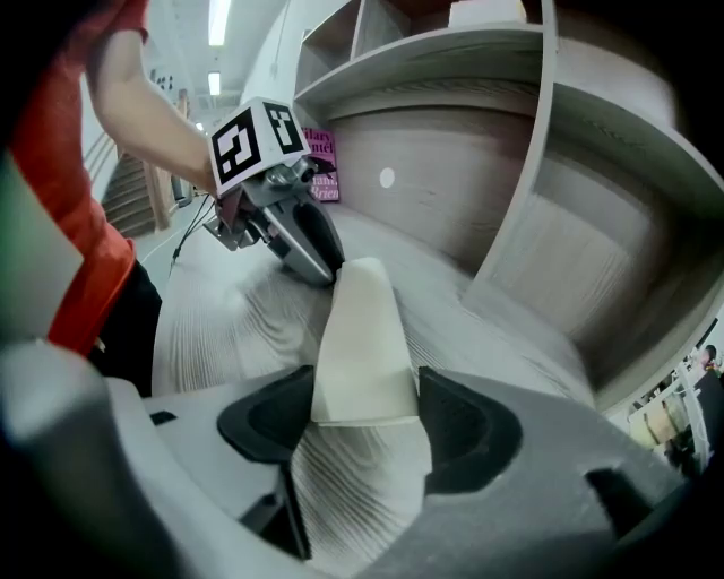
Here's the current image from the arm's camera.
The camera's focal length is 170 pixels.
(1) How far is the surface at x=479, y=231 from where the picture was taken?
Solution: 0.264 meters
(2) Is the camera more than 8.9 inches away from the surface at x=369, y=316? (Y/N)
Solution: N
